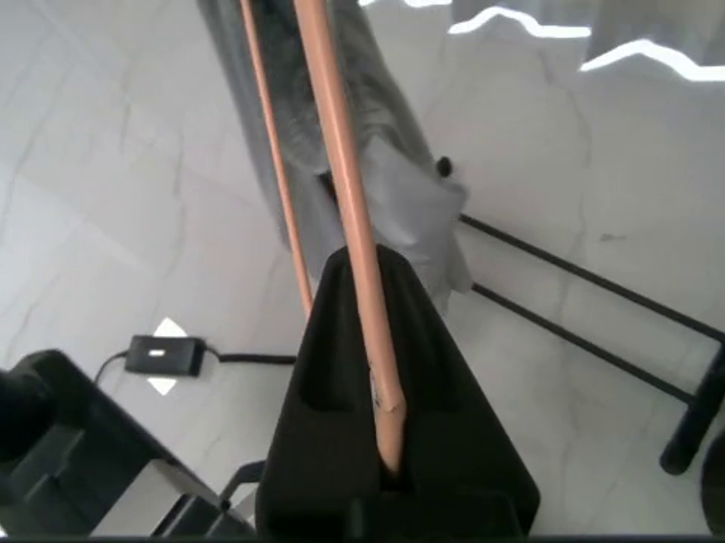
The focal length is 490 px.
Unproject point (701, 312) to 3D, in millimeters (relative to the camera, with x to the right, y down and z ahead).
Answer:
(676, 83, 1015)

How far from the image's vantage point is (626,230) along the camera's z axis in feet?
3.68

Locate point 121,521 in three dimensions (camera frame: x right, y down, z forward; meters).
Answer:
(-0.218, 0.226, 0.414)

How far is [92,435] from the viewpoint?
1.516ft

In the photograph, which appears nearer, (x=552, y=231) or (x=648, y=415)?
(x=648, y=415)

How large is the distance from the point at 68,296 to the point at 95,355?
0.797 ft

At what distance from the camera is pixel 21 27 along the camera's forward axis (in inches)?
83.68

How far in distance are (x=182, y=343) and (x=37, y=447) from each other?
79.2 cm

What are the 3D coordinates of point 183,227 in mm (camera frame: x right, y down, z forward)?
(-546, -136, 1427)

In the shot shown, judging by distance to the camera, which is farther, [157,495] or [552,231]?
[552,231]

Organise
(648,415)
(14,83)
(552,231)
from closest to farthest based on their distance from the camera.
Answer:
(648,415)
(552,231)
(14,83)

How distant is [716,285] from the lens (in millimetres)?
1028

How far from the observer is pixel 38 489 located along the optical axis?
0.44 m

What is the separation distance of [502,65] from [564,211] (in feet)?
1.62

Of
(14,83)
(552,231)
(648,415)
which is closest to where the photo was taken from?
(648,415)

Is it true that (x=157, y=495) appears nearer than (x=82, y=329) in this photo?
Yes

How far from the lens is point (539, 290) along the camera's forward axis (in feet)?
3.65

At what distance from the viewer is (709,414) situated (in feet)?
3.03

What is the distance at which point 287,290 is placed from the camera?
49.96 inches

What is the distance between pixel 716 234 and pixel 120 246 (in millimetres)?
1546

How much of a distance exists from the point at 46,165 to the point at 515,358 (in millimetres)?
1717

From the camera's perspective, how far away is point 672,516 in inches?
35.34

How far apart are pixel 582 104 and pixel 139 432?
1265mm
